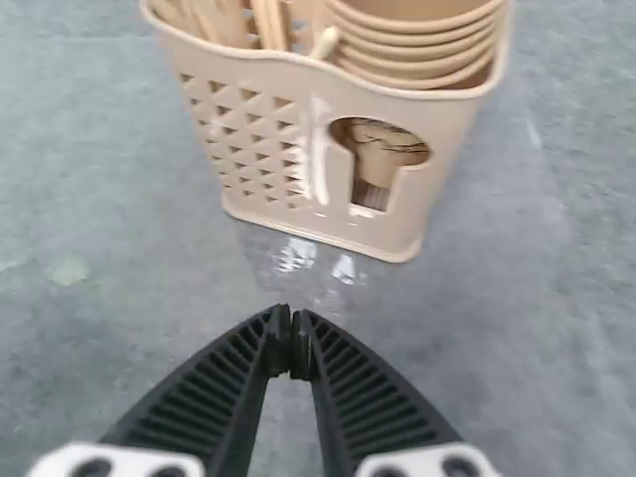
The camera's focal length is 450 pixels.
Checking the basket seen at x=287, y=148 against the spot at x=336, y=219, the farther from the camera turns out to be the spot at x=336, y=219.
